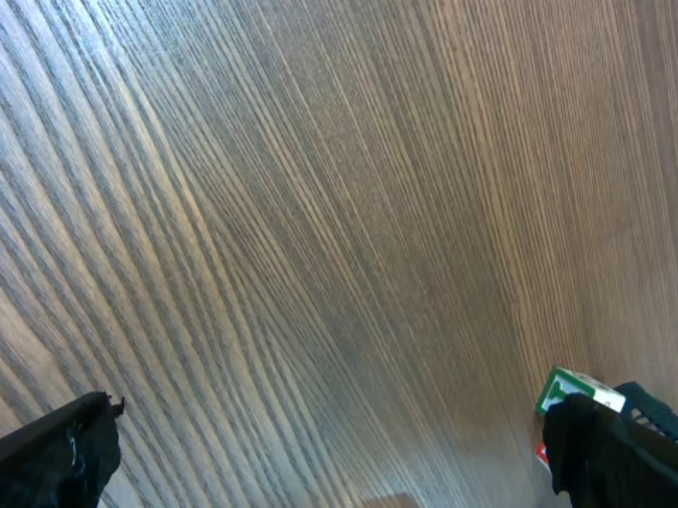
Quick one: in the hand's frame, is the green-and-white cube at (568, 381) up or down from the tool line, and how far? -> down by 11.2 centimetres
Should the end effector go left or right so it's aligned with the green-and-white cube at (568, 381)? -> right
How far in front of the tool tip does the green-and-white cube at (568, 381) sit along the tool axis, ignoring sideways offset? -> 13.7 centimetres
